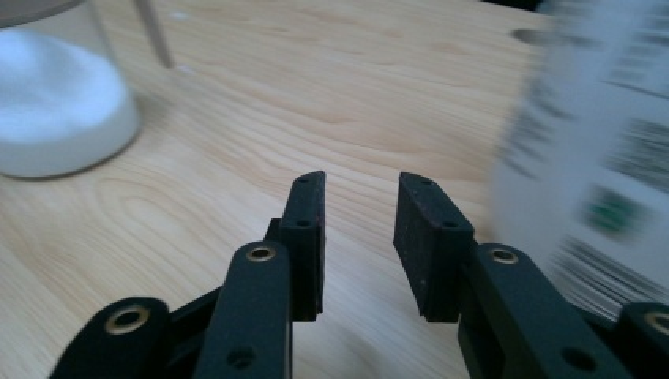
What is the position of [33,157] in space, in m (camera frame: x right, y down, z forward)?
(-0.149, -0.016, 0.169)

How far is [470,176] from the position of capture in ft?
0.631

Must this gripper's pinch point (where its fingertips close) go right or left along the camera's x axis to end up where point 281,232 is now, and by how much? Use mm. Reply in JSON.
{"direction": "left", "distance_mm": 20}

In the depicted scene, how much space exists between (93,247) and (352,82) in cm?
19.7

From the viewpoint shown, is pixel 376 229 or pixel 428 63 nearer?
pixel 376 229

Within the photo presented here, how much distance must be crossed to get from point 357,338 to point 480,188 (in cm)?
10.8

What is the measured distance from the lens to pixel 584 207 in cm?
9.9

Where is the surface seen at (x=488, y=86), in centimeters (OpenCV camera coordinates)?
(12.2, -8.2, 27.1)

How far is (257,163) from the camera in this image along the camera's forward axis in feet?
0.631

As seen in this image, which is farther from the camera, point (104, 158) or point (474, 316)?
point (104, 158)

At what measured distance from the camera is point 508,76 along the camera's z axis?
284 mm

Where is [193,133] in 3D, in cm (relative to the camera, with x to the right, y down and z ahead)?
(-8.6, -3.4, 21.0)

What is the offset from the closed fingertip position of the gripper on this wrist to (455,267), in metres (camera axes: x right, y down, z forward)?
(0.018, 0.011, -0.037)

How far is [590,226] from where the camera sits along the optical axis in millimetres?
99

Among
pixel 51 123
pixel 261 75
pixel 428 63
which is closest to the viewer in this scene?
pixel 51 123

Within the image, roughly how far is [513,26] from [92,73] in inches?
15.45

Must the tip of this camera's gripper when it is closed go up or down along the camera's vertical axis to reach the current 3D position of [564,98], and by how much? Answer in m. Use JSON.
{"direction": "up", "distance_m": 0.033}

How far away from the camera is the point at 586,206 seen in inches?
3.88

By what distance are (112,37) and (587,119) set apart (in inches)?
14.28

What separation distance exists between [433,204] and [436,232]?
0.012 m

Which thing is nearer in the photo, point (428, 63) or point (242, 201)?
point (242, 201)

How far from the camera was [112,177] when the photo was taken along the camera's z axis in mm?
179

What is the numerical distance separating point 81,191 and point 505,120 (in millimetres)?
259

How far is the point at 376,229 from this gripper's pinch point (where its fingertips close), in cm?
5.3

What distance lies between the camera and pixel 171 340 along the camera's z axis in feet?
0.198

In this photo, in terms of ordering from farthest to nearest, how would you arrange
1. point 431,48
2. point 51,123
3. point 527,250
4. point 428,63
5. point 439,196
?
point 431,48, point 428,63, point 51,123, point 527,250, point 439,196

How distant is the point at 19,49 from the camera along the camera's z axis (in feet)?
0.463
